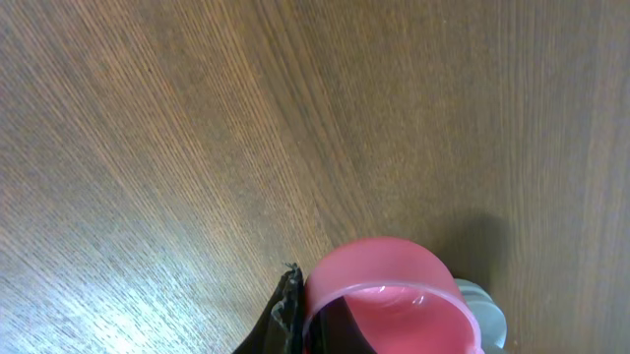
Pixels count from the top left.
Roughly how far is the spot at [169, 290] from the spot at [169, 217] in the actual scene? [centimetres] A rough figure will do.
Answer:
6 centimetres
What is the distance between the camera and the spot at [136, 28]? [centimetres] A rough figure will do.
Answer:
16 centimetres
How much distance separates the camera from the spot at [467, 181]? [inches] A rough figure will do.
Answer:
11 inches
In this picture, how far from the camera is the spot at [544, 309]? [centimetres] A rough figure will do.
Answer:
40 centimetres
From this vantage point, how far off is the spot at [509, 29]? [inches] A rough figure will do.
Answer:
9 inches
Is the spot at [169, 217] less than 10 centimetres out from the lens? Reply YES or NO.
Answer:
NO
